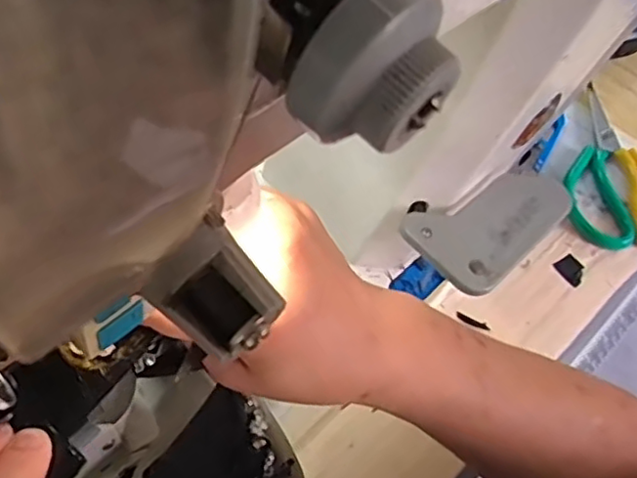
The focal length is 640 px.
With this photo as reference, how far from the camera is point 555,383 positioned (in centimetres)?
32.2

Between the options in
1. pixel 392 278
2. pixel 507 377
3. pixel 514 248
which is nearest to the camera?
pixel 507 377

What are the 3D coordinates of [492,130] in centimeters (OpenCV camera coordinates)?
(9.6, -5.9, 36.6)

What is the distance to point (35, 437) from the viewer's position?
0.209 meters

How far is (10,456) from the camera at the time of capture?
196 millimetres

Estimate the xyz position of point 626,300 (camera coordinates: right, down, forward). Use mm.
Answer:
(243, 50, 521)

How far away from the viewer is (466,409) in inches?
11.25

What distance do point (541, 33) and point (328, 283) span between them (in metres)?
0.152

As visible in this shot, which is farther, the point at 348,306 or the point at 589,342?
the point at 589,342

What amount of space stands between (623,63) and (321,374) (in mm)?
582

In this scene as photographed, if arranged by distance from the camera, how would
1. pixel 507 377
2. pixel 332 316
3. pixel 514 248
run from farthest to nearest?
1. pixel 514 248
2. pixel 507 377
3. pixel 332 316

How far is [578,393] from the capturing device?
32.2cm

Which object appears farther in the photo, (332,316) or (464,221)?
(464,221)

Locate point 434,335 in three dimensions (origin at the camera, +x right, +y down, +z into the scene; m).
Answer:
(0.050, 0.042, 0.279)

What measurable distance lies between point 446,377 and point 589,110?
0.437 m

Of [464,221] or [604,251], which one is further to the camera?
[604,251]

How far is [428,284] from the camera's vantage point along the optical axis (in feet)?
1.600

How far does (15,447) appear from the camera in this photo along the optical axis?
20.0 centimetres

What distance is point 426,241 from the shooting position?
40.4 cm

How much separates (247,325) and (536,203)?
354 millimetres

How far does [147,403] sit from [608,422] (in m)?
0.267

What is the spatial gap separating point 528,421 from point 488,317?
0.631 ft

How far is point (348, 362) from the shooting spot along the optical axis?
0.816 feet
